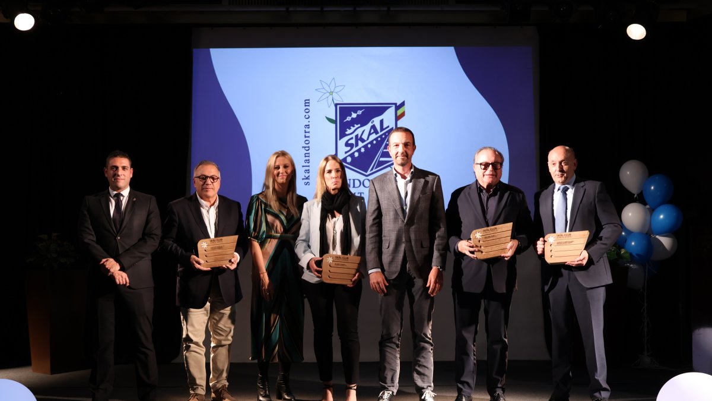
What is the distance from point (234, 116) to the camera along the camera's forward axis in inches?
243

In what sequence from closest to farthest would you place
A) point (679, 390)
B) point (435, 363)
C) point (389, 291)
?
point (679, 390) → point (389, 291) → point (435, 363)

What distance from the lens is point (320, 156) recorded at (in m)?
6.11

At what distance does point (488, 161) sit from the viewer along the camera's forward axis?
13.2ft

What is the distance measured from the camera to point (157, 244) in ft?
13.9

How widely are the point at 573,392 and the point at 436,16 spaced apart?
3.84 metres

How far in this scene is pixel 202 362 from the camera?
4121mm

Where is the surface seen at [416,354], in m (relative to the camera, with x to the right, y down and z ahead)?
(0.37, 0.94, 3.97)

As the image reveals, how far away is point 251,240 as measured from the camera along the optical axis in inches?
165

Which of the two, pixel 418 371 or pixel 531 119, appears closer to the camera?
pixel 418 371

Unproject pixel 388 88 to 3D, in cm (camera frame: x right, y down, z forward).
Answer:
(32, -107, 619)

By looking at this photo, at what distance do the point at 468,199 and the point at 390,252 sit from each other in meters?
0.62

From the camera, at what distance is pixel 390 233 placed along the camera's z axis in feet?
13.0

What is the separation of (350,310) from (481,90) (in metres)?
3.11

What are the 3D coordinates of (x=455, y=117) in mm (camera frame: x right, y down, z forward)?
(955, -794, 6180)

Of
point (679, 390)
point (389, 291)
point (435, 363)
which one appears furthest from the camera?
point (435, 363)

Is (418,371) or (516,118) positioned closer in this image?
(418,371)

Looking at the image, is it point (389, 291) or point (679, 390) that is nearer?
point (679, 390)

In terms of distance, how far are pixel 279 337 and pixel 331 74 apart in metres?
2.93

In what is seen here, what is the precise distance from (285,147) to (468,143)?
68.6 inches

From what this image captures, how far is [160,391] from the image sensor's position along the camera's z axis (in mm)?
4727

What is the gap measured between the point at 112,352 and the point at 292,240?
1347 mm

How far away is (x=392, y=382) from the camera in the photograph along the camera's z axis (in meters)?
3.98
